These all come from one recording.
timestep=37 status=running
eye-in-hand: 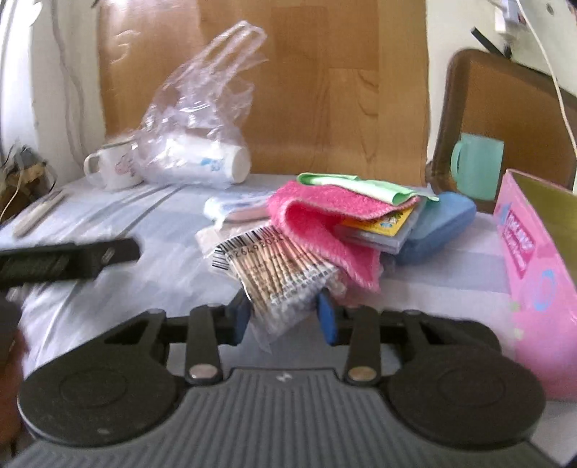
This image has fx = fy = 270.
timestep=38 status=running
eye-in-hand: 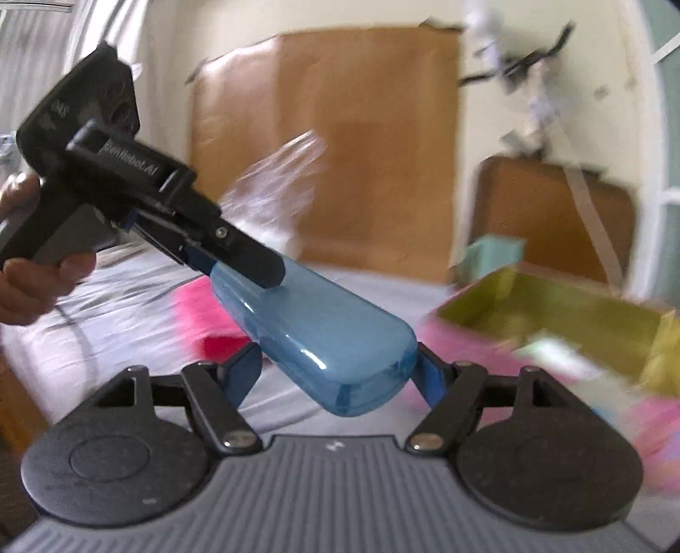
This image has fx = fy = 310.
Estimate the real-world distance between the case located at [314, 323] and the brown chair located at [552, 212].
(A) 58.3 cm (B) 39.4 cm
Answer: (A)
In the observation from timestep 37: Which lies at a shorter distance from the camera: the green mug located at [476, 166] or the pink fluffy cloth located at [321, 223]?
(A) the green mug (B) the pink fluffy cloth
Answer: (B)
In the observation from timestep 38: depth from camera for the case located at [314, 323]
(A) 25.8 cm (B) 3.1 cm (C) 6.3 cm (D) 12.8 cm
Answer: (D)
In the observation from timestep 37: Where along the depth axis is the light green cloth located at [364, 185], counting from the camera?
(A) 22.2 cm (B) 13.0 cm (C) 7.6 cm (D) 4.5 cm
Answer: (A)
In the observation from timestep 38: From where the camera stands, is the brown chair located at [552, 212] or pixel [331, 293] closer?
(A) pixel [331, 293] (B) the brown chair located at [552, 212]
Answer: (A)
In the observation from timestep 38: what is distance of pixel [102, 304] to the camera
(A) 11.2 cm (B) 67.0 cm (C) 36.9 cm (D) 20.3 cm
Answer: (C)
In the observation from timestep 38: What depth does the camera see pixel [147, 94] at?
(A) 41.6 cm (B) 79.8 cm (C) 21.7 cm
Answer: (B)
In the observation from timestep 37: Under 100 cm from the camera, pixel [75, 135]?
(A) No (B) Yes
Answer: (B)
